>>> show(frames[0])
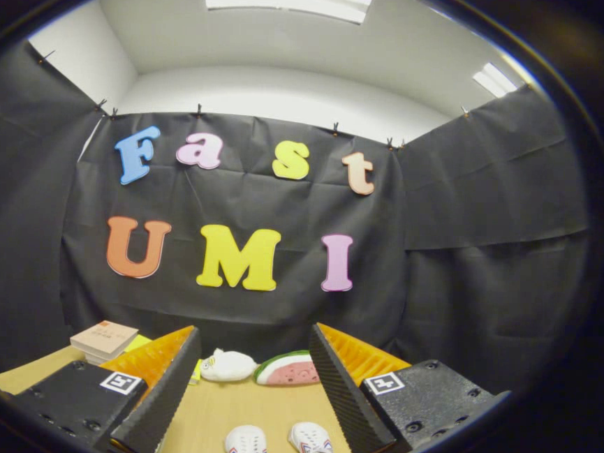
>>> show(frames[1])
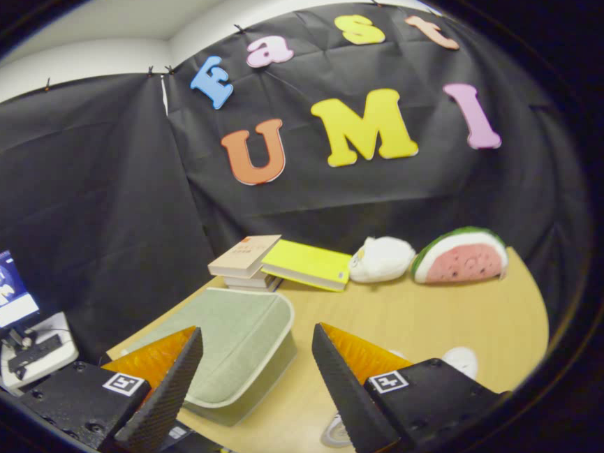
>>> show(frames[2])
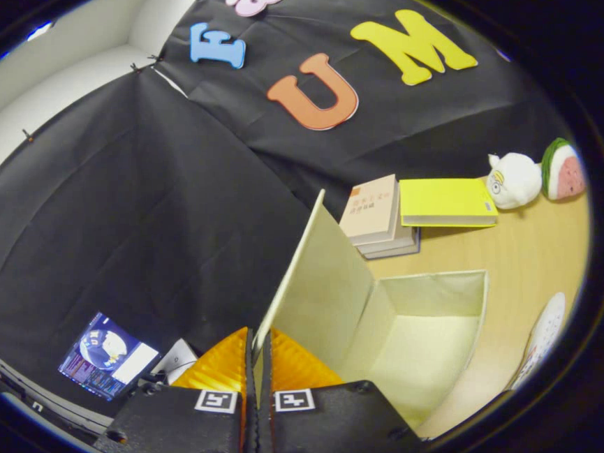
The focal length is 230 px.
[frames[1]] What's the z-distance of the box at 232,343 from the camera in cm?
26.4
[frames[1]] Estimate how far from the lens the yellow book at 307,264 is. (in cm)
62.9
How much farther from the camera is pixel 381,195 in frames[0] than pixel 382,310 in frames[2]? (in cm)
83.3
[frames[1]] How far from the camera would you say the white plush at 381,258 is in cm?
57.4
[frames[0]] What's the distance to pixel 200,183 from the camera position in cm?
93.0
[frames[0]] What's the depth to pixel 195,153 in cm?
96.1
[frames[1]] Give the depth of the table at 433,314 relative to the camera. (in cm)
39.1
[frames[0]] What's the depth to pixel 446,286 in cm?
83.1
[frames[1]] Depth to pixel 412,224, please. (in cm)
78.1
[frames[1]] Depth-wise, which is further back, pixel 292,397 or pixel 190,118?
pixel 190,118
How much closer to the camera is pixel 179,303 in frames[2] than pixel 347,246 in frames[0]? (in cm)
32.1
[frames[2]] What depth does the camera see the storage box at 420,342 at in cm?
33.7
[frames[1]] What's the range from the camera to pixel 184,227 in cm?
100.5
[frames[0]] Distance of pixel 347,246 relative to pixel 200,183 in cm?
76.4
